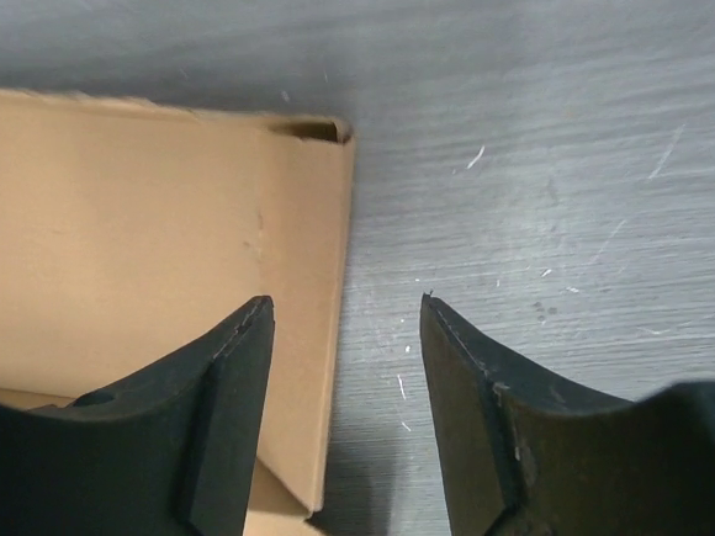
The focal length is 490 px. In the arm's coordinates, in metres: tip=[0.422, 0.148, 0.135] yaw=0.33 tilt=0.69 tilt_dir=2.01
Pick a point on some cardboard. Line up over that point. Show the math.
Cardboard: pixel (125, 222)
Going straight down, the gripper lands at: (365, 238)
Error right in the image ~ -0.135 m
Error up in the image ~ 0.008 m
Image right, in the arm's axes = (cos(yaw), sin(yaw)) = (cos(0.33), sin(0.33)) = (0.946, 0.324)
Image up, in the arm's axes = (-sin(yaw), cos(yaw)) = (-0.324, 0.946)
Move = error right * image right + error up * image up = -0.135 * (0.946, 0.324) + 0.008 * (-0.324, 0.946) = (-0.130, -0.036) m
Goal = tip + move = (0.422, 0.148) + (-0.130, -0.036) = (0.292, 0.112) m
Length of the move = sqrt((-0.130)**2 + (-0.036)**2) = 0.135 m
Lined up before the move (within 0.02 m)? 0.135 >= 0.02, so no
